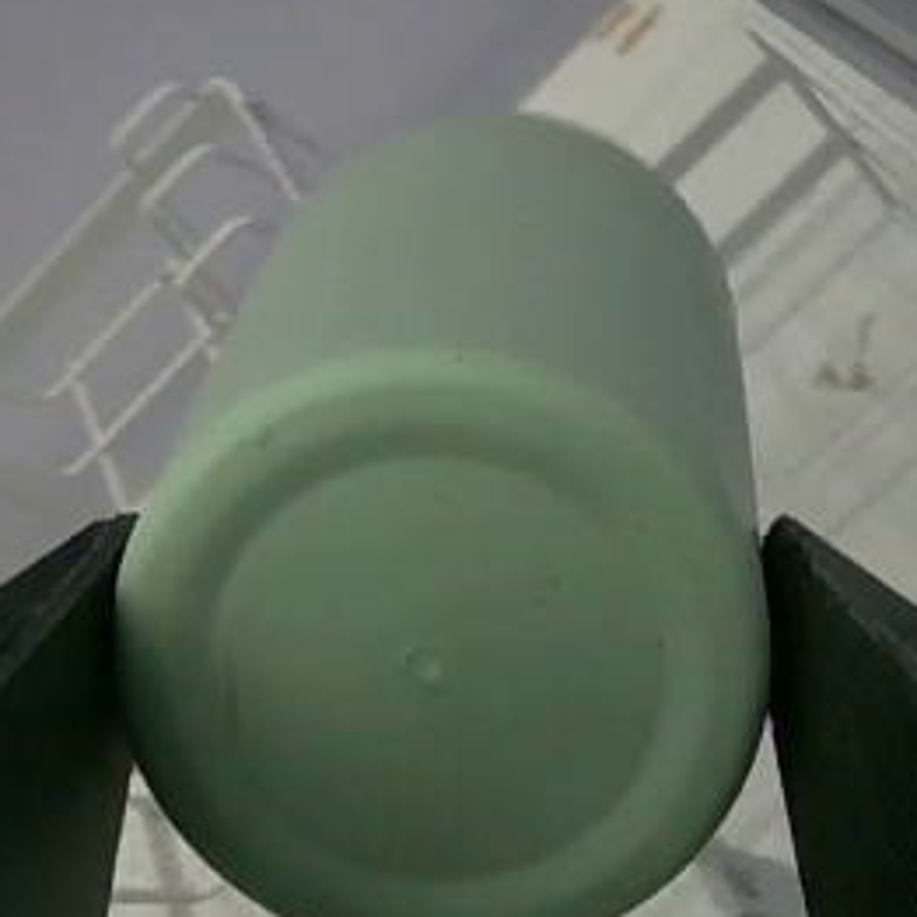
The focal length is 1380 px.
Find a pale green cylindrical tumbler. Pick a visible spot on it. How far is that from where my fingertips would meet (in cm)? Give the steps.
Where the fingertips would meet: pixel (449, 499), depth: about 14.9 cm
Pale green cylindrical tumbler: pixel (446, 617), depth: about 11.1 cm
Ahead = object depth - fingertip depth = 11.1 - 14.9 = -3.8 cm
Right of the fingertips: about 0.0 cm
Down from the fingertips: about 0.5 cm
Distance = sqrt(ahead^2 + right^2 + down^2) = sqrt((-3.8)^2 + 0.0^2 + 0.5^2) = 3.8 cm
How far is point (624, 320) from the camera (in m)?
0.127
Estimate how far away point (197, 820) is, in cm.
11.9
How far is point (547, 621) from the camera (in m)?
0.110
